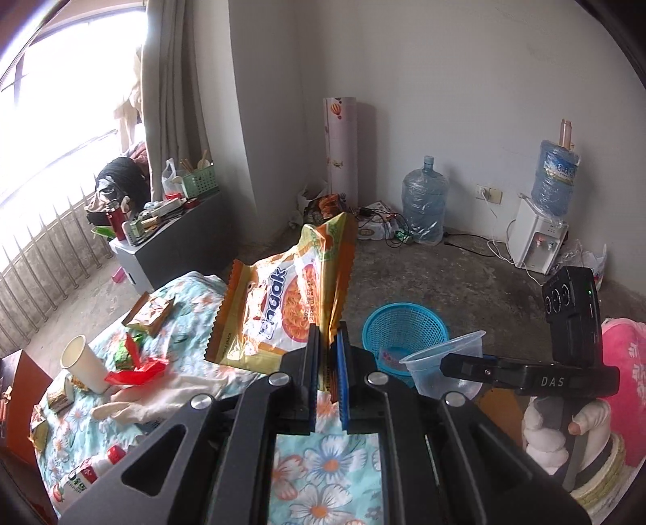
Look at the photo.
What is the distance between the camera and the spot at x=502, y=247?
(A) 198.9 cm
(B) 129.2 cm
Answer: (B)
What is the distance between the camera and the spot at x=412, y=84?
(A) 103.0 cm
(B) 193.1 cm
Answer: (A)
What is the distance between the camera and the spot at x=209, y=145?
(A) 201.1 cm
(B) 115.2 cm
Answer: (B)
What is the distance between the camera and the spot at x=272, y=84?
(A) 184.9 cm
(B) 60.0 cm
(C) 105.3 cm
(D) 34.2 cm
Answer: (C)
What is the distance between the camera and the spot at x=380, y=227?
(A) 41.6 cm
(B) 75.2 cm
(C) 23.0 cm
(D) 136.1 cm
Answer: (D)
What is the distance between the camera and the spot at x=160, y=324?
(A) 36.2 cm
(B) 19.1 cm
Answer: (A)
